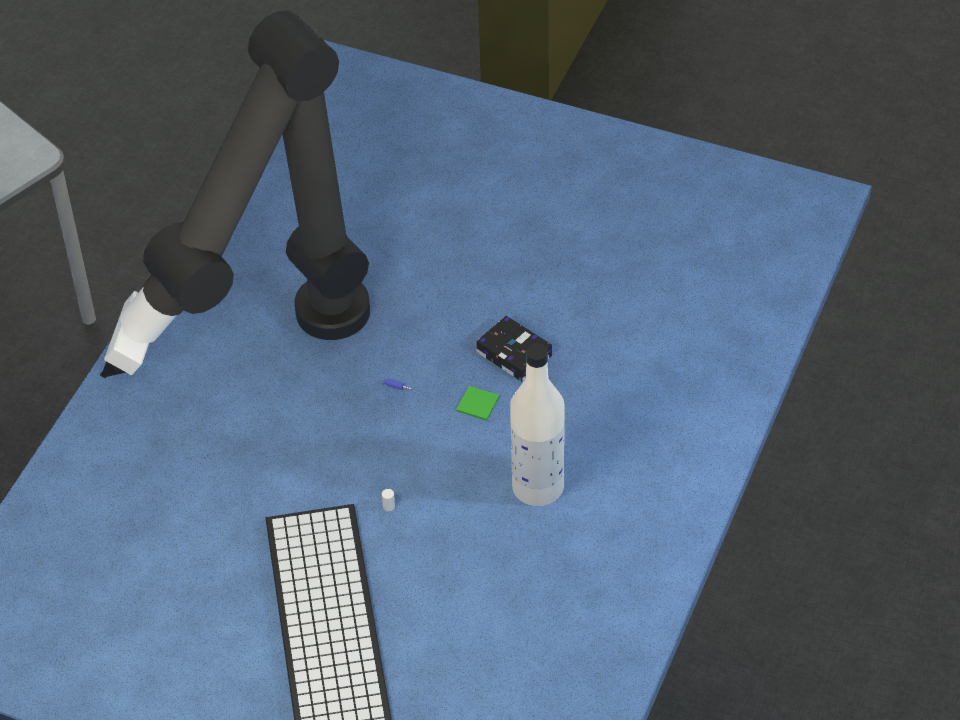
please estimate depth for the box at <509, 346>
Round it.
roughly 364 centimeters

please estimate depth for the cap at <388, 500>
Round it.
roughly 346 centimeters

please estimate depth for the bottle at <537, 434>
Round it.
roughly 335 centimeters

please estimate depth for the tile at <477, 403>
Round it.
roughly 360 centimeters

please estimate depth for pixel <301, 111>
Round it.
roughly 334 centimeters

